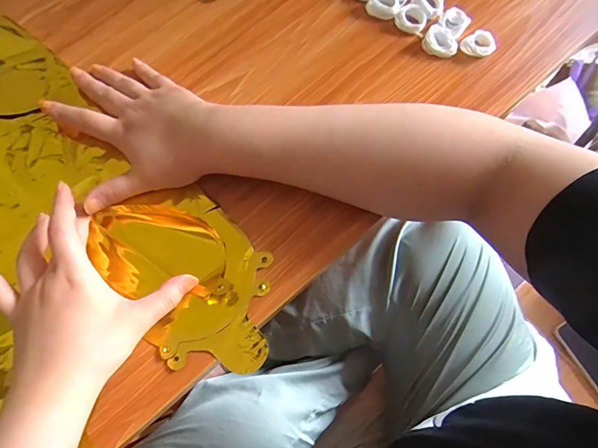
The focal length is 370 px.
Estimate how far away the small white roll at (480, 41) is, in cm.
37.2
